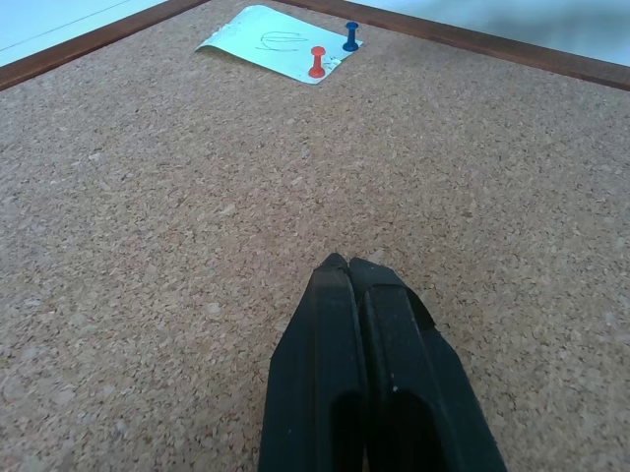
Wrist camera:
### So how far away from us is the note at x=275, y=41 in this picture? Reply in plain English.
The note at x=275, y=41 has a depth from the camera of 20.1 centimeters.

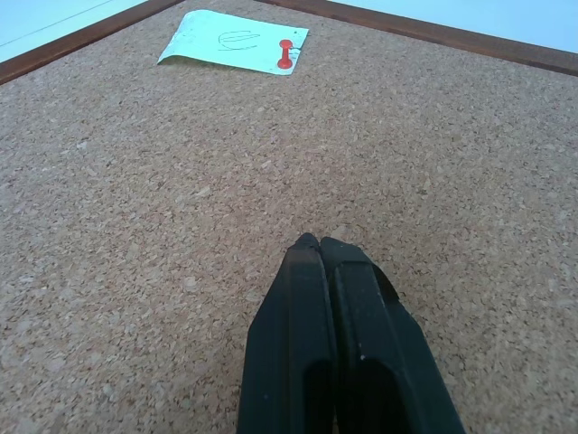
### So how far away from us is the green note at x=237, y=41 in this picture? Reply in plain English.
The green note at x=237, y=41 has a depth from the camera of 19.8 centimeters.

